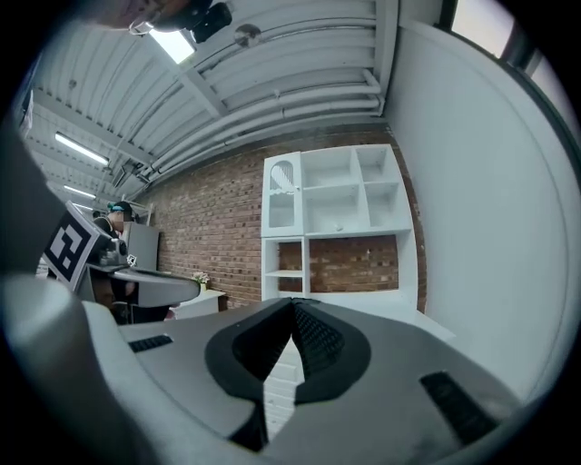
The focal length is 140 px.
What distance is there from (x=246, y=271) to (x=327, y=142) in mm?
1581

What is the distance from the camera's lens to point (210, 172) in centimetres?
168.9

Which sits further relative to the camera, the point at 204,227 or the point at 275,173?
the point at 204,227

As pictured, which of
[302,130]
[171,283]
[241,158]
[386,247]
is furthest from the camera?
[241,158]

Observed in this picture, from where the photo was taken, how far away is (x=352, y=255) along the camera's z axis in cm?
106.2

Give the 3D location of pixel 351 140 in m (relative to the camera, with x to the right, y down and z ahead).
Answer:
(0.642, -0.964, 1.230)

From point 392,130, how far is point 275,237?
1694 mm

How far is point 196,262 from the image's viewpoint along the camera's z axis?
1.486m

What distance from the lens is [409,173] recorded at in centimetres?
99.2

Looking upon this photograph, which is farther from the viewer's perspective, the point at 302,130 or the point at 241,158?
the point at 241,158

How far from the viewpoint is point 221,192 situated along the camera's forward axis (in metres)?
1.543

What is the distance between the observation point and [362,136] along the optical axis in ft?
3.962

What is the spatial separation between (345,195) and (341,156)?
1.053ft

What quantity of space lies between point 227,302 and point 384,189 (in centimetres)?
177.9

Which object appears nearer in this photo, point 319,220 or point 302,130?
point 319,220

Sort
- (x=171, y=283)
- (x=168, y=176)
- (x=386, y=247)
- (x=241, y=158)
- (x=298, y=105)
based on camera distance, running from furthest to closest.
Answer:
(x=168, y=176) > (x=241, y=158) > (x=298, y=105) > (x=386, y=247) > (x=171, y=283)

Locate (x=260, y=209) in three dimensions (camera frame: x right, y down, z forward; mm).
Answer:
(-305, -219, 1350)

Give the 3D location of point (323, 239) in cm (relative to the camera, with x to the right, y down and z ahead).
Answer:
(27.5, 7.0, 114.2)

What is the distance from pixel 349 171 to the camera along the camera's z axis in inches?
42.10

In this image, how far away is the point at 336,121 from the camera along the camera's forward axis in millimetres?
1283

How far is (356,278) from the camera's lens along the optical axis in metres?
1.026

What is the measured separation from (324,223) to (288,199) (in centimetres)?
36.7

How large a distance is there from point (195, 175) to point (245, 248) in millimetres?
1515
